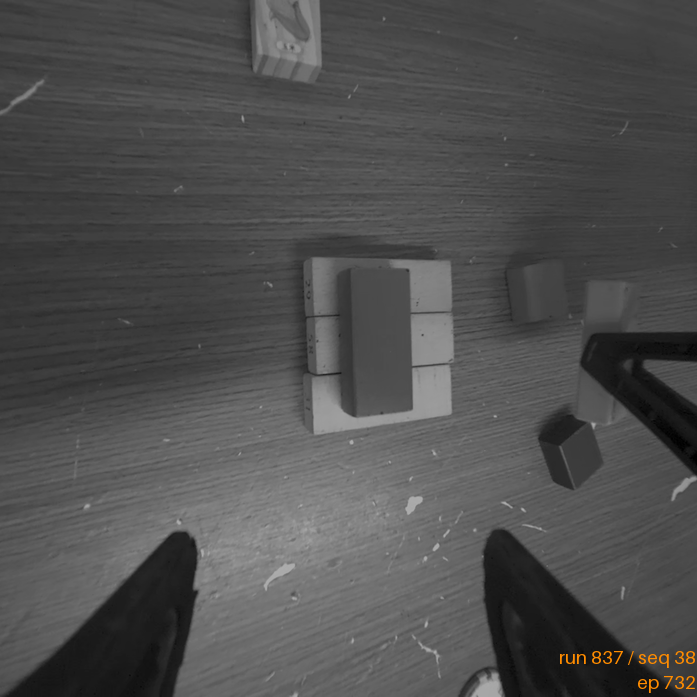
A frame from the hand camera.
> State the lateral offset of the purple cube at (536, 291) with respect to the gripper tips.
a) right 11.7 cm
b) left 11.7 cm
a
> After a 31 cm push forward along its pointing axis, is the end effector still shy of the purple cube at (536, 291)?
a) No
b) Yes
a
